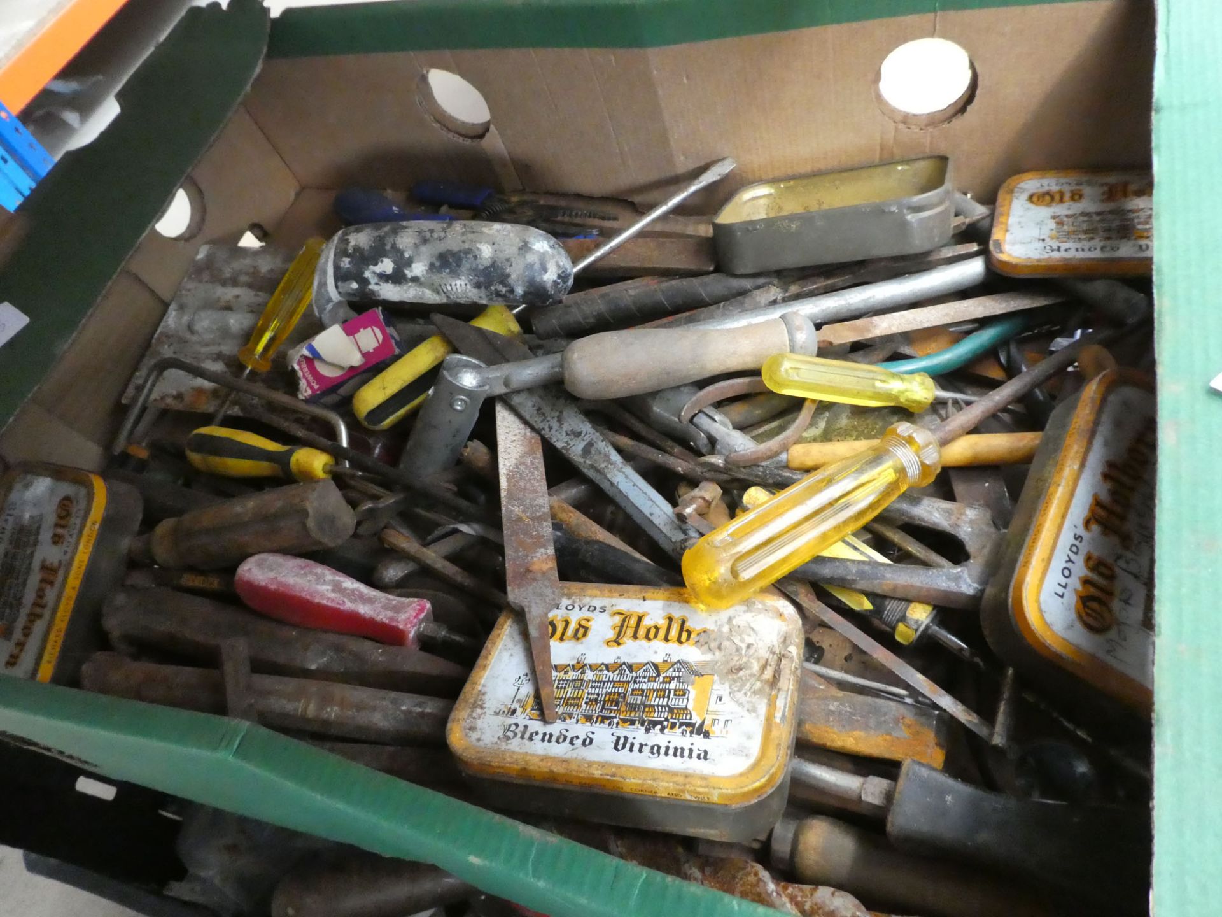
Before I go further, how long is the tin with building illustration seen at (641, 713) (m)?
0.104 m.
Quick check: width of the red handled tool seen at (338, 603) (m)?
0.020 m.
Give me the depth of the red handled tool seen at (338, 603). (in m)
0.395 m.
